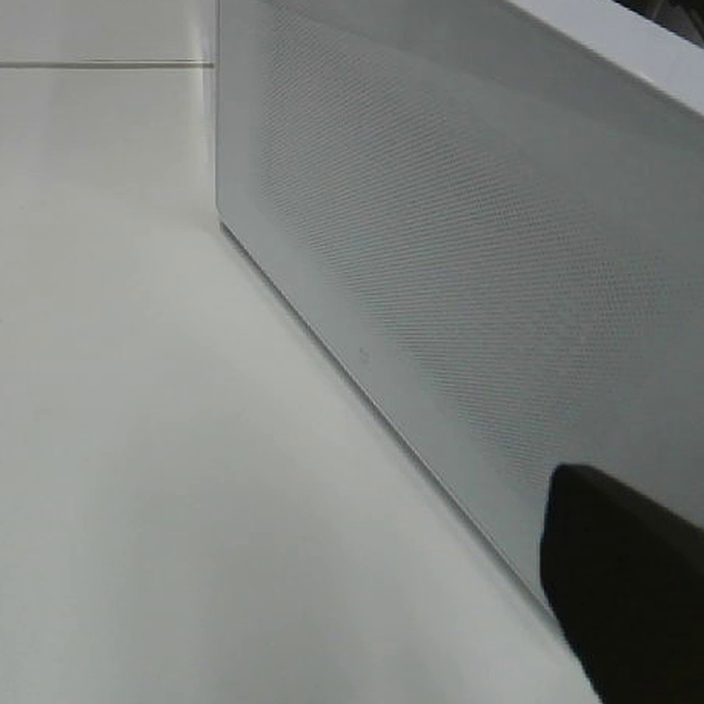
The microwave near 481,285 is positioned to the gripper's right.
Moving straight along its axis, the tool tip reaches the level of the microwave near 481,285 after 19 centimeters.
